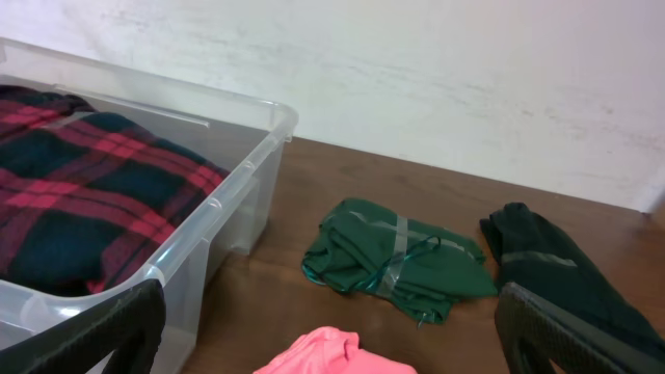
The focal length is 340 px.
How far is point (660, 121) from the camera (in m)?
0.543
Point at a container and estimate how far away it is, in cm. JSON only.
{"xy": [232, 126], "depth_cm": 35.6}
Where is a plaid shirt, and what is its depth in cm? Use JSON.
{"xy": [105, 186], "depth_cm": 23.7}
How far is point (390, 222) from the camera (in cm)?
36.9
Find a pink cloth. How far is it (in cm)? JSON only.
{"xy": [324, 352], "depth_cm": 23.2}
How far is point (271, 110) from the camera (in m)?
0.340
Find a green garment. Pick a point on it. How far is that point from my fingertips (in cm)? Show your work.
Where the fingertips would meet: pixel (328, 309), depth ≈ 9.5 cm
Green garment: pixel (351, 255), depth ≈ 31.5 cm
Ahead = object depth - fingertip depth = 31.5 - 9.5 = 22.0 cm
Right of the fingertips ≈ 2.1 cm
Down from the fingertips ≈ 3.0 cm
Distance = √(ahead² + right² + down²) = √(22.0² + 2.1² + 3.0²) = 22.3 cm
